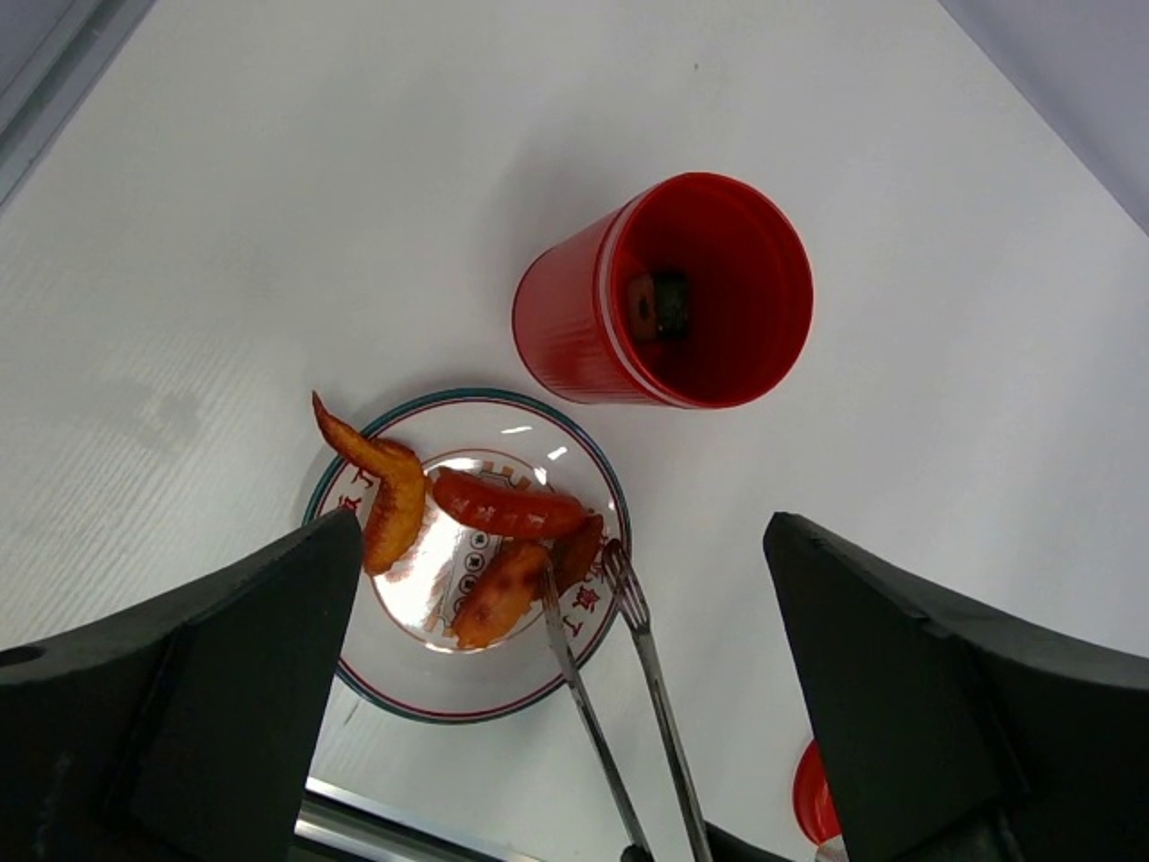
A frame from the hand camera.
the red sausage width across ... 30 mm
the red sausage distance from viewpoint ... 414 mm
the red sausage overall length ... 93 mm
closer to viewer the small black-and-white roll vs the red lunch box ... The red lunch box
